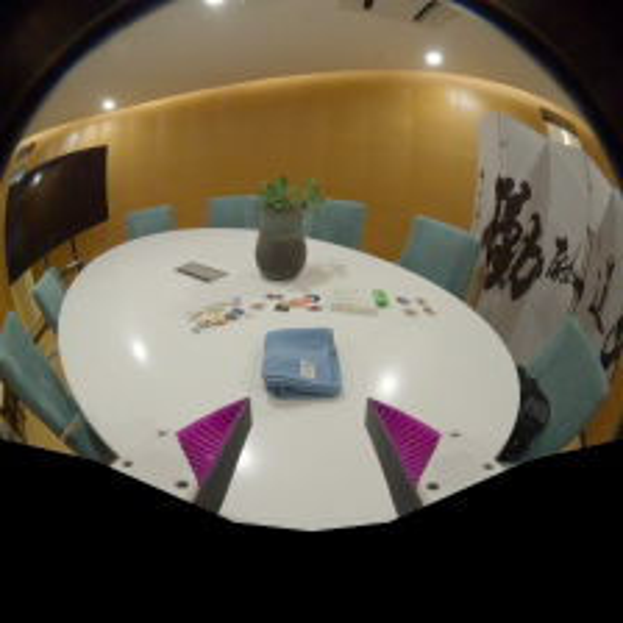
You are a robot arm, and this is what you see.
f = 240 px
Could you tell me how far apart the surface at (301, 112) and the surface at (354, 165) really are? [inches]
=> 39.5 in
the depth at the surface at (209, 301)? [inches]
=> 31.4 in
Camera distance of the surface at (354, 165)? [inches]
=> 97.3 in
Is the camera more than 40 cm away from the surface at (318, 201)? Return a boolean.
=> True
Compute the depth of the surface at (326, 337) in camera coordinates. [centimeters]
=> 57.3 cm
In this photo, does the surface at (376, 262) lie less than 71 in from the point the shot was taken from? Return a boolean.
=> True
